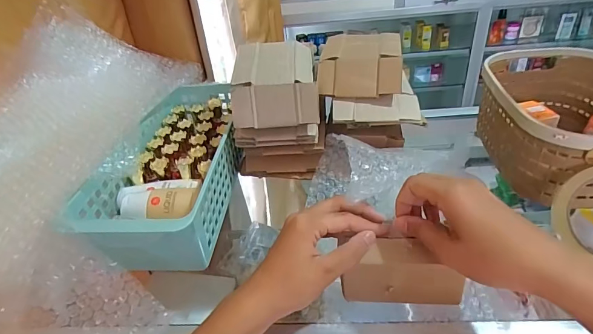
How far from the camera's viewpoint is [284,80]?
0.42 meters

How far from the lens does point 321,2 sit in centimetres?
169.6

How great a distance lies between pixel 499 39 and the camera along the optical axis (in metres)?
1.74

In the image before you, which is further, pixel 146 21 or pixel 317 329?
pixel 146 21

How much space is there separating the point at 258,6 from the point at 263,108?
0.79 meters

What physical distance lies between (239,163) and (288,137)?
10.3 centimetres

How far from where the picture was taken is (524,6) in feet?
5.32

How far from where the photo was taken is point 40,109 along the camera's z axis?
484 mm

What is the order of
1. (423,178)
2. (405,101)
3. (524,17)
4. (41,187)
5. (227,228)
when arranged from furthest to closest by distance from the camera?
(524,17) > (227,228) > (405,101) > (41,187) > (423,178)

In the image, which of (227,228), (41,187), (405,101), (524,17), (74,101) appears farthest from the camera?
(524,17)

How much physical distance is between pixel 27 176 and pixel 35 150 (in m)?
0.05

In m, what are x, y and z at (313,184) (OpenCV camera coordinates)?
(0.021, 0.022, 0.449)

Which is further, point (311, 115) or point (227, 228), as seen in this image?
point (227, 228)

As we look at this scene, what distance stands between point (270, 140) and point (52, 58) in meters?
0.35

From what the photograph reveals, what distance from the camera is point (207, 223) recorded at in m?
0.38

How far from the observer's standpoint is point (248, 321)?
0.28 meters

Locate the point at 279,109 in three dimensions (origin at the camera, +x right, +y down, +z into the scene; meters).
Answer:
(-0.019, -0.067, 0.420)

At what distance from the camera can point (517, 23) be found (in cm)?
169.2

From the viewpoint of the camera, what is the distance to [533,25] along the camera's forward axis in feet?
5.51

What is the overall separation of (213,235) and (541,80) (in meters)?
0.49

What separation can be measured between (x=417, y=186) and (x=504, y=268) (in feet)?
0.28

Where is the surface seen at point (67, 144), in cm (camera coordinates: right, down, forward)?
(-26.7, -2.6, 42.6)

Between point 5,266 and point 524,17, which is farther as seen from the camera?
point 524,17
